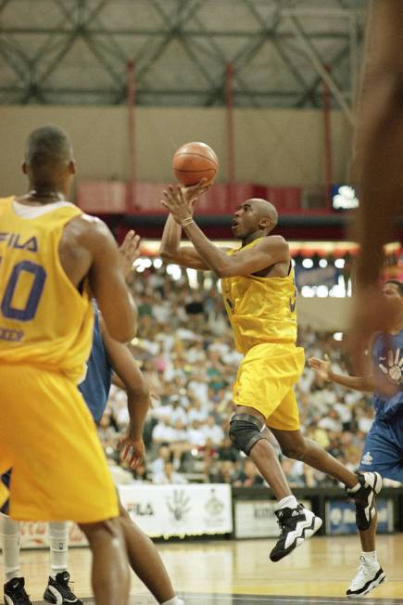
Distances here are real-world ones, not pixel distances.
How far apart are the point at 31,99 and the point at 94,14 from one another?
8.56ft

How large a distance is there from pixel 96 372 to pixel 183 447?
662 inches

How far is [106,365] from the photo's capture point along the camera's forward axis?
10.2 m

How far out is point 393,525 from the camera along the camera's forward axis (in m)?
26.0

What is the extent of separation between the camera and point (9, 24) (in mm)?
43167

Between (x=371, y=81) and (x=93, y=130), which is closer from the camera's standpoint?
(x=371, y=81)

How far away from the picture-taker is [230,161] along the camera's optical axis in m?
44.3

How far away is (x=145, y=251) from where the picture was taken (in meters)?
43.5

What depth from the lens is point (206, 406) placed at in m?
30.7

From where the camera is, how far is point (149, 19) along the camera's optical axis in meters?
44.1

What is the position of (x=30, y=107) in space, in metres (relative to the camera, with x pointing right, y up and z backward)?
(-4.14, 4.71, -42.62)

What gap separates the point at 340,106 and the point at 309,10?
15.8 ft

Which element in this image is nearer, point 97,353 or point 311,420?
point 97,353

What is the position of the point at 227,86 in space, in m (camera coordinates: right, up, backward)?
(0.66, 5.46, -44.78)

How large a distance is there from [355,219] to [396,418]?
1057 centimetres

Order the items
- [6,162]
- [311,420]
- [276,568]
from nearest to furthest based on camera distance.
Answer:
[276,568] < [311,420] < [6,162]

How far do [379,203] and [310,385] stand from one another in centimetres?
3253

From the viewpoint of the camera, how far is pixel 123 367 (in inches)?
361

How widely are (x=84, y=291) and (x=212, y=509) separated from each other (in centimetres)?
1673

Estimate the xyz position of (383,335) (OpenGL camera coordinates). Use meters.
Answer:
(0.31, -0.06, -3.02)

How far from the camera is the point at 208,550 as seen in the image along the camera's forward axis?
20.1 meters

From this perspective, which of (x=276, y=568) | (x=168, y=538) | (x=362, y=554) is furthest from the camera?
(x=168, y=538)

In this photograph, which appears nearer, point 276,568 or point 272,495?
point 276,568
